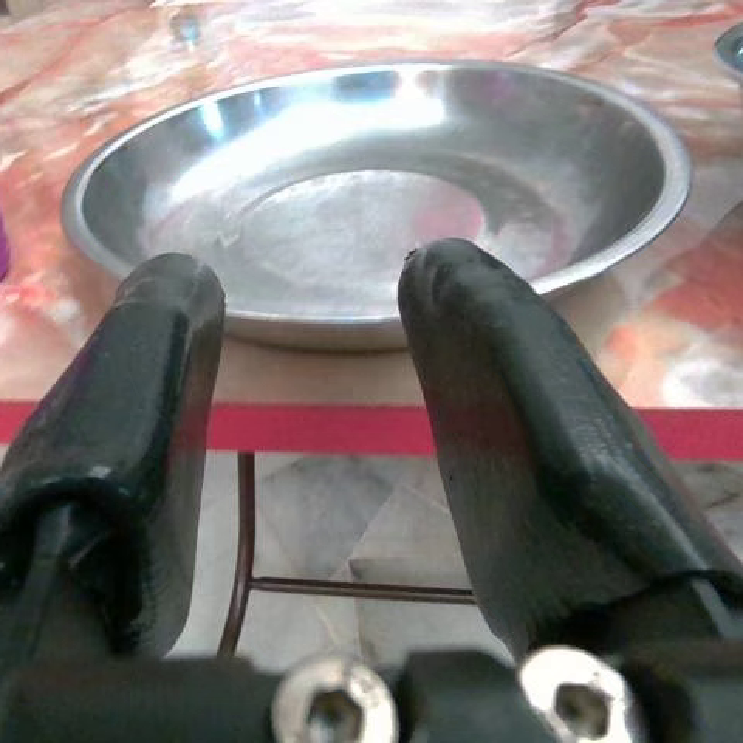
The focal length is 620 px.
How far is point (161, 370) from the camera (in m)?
0.066
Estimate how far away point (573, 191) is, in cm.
21.7
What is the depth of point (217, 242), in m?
0.231
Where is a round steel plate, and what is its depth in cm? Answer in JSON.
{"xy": [381, 186], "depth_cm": 24.9}
